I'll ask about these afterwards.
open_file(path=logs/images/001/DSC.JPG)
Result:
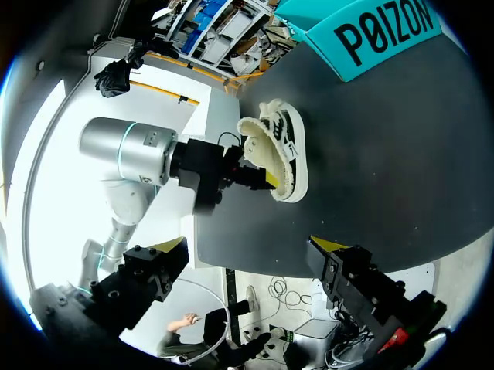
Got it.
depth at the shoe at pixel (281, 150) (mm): 287
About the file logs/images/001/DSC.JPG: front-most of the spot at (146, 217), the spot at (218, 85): spot at (146, 217)
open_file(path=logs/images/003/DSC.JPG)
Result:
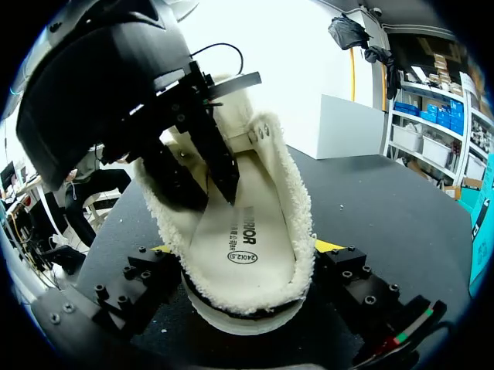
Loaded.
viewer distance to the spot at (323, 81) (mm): 1381
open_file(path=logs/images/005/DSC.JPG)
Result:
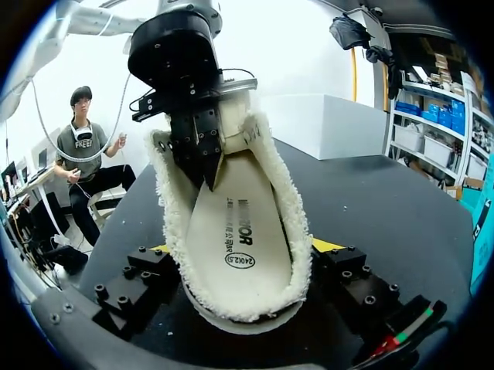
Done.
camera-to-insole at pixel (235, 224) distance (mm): 110
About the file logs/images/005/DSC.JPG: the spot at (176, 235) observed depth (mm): 85
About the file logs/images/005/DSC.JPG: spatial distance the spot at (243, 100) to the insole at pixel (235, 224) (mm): 121
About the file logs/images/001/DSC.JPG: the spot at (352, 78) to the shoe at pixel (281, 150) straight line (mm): 244
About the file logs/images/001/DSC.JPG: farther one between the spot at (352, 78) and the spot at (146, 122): spot at (146, 122)
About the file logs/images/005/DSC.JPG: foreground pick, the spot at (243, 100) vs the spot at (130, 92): spot at (243, 100)
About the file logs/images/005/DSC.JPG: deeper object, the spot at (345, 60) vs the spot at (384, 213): spot at (345, 60)
